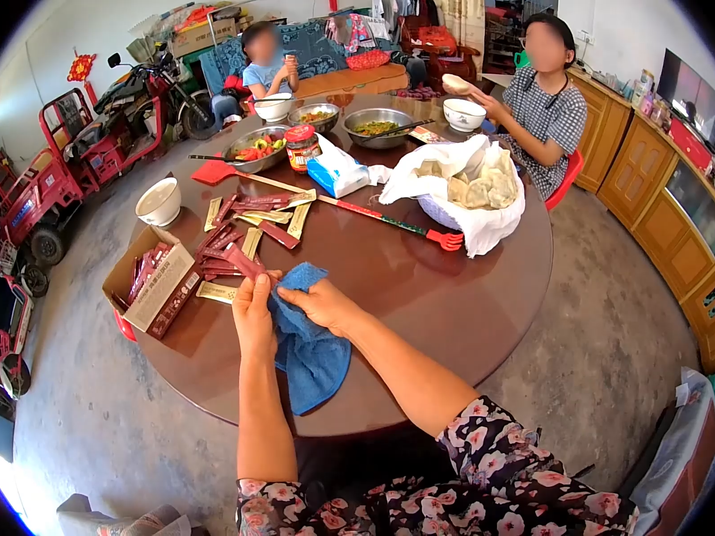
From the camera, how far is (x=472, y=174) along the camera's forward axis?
0.54m

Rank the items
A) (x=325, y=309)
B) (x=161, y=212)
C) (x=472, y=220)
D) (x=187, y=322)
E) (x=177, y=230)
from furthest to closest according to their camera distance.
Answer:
(x=177, y=230) > (x=161, y=212) > (x=187, y=322) > (x=472, y=220) > (x=325, y=309)

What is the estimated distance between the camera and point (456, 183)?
501 mm

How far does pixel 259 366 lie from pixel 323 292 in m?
0.13

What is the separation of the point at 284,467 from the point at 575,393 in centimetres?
107.2

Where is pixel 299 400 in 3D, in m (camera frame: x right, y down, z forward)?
(-0.078, 0.180, 0.334)

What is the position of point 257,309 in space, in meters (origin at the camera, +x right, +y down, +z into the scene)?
(-0.128, 0.053, 0.331)

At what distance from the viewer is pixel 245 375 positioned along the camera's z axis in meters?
0.31

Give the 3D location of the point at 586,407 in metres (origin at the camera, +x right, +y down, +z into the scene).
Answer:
(0.890, 0.537, 0.669)

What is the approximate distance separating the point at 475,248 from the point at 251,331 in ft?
1.24

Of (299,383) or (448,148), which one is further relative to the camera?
(448,148)

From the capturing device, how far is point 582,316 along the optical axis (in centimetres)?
87.3

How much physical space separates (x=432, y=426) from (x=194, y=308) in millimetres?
480

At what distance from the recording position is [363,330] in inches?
13.32

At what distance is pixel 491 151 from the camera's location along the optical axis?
0.49 m

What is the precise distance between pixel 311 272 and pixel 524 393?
36.52 inches

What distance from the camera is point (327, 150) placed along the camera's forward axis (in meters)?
0.56

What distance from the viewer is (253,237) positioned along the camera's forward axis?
50.5 cm

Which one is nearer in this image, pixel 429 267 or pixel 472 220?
pixel 472 220

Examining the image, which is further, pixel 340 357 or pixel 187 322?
pixel 187 322

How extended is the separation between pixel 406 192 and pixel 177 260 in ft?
1.35

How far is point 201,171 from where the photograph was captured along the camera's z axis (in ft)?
2.27

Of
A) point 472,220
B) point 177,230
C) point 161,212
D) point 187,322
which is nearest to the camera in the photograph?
point 472,220
